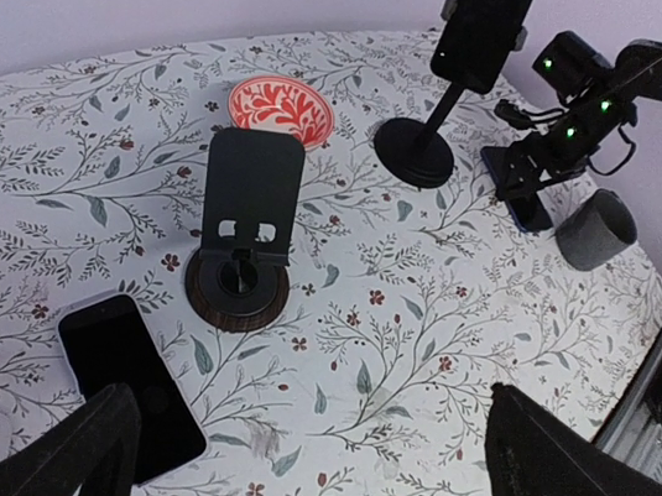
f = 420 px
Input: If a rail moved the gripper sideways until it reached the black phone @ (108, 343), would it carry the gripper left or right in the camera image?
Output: left
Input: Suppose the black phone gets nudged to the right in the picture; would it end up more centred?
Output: yes
